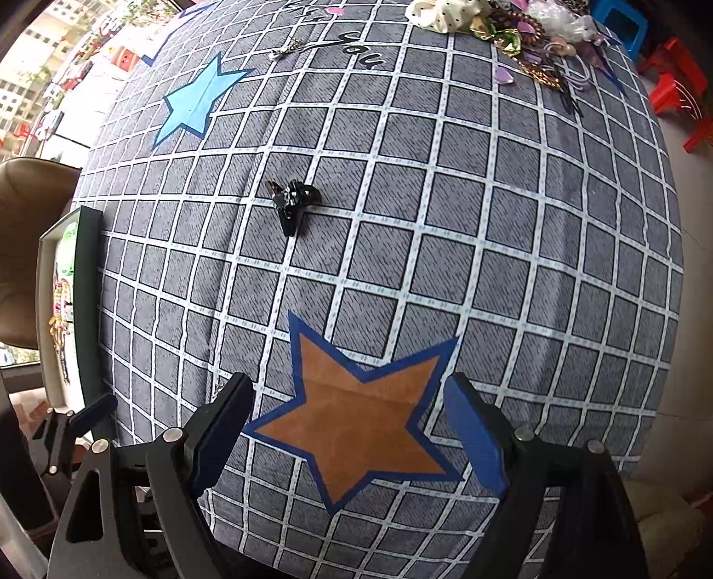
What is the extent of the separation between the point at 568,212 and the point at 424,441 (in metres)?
0.18

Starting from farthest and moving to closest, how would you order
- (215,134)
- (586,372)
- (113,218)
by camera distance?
(113,218)
(215,134)
(586,372)

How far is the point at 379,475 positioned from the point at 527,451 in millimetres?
139

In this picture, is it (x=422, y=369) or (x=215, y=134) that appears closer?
(x=422, y=369)

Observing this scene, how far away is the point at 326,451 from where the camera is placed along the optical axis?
0.17 meters

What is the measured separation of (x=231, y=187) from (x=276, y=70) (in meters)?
0.13

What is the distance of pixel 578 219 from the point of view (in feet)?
0.49

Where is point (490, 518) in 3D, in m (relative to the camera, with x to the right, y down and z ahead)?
(0.107, 0.176, 0.147)

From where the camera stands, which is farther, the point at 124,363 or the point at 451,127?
the point at 124,363

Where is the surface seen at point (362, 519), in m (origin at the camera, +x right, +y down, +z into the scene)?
(0.006, 0.177, 0.166)

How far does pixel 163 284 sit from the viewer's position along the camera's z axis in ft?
0.67

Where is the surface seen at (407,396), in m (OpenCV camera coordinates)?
(0.032, 0.067, 0.166)

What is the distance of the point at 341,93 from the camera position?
0.595 ft

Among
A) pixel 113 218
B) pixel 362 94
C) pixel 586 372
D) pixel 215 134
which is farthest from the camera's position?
pixel 113 218

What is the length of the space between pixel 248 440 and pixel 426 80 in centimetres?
31.2

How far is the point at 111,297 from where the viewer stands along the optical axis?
0.722 ft

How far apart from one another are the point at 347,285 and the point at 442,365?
7.7cm

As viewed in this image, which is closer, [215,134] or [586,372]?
[586,372]

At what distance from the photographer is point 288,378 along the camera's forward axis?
0.587ft

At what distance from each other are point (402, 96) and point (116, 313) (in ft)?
1.10

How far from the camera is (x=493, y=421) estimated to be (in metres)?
0.07

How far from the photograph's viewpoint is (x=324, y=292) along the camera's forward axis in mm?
178

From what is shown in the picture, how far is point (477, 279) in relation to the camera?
0.16m
